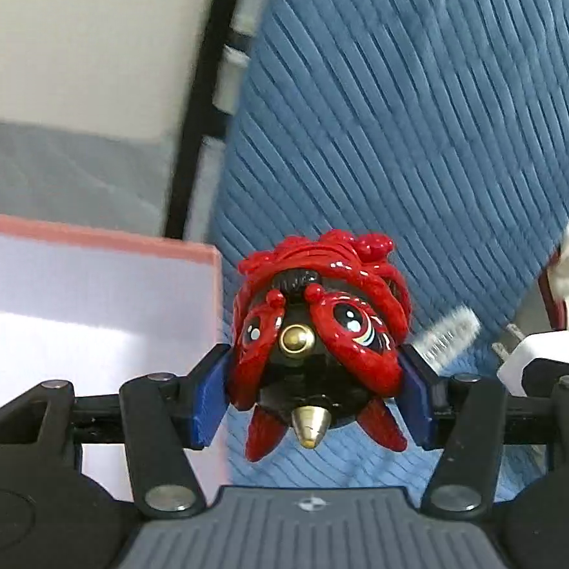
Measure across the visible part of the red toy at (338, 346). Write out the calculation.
True size ≈ 4.4 cm
Edges: (233, 343), (397, 349)
Apparent size = √((397 - 233)² + (349 - 343)²) = 164 px
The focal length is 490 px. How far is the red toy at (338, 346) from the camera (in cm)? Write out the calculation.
Distance = focal length × true size / apparent size = 490 × 4.4 / 164 = 13.1 cm
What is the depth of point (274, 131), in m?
0.340
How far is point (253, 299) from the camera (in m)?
0.138
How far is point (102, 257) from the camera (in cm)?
35.1
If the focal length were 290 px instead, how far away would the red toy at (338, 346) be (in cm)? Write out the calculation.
Distance = focal length × true size / apparent size = 290 × 4.4 / 164 = 7.8 cm
